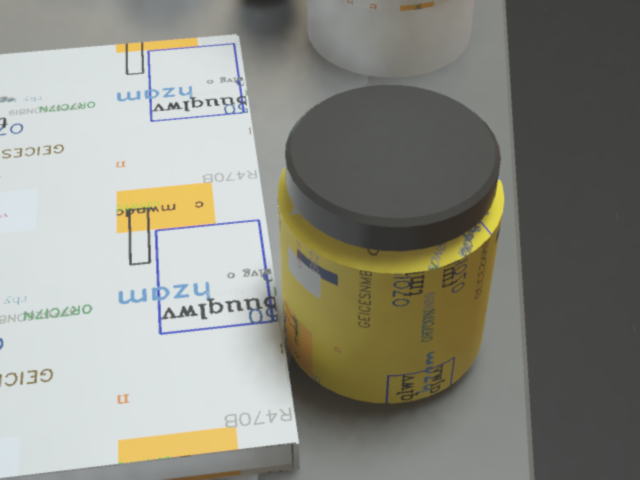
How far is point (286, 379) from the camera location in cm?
38.6

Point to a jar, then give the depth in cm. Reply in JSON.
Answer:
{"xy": [388, 240], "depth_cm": 33.6}

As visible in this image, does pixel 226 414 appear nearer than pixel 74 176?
Yes

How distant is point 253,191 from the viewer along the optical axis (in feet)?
1.500

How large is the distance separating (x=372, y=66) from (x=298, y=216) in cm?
20.3

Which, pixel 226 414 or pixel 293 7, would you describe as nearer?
pixel 226 414

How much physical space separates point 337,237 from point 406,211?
0.081 ft

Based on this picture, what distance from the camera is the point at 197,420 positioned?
374mm

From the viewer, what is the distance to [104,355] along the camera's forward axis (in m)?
0.395

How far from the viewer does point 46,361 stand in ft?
1.289

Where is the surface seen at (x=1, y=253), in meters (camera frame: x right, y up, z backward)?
(-0.130, -0.006, -0.432)

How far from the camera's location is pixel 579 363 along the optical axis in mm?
1300

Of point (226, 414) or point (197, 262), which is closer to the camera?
point (226, 414)

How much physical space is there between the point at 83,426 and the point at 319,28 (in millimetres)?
260

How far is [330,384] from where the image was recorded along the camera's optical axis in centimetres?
39.4

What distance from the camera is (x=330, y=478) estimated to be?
377 mm

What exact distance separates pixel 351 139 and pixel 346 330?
0.217 feet

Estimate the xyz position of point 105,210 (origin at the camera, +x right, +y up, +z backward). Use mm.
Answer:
(-91, 13, -450)
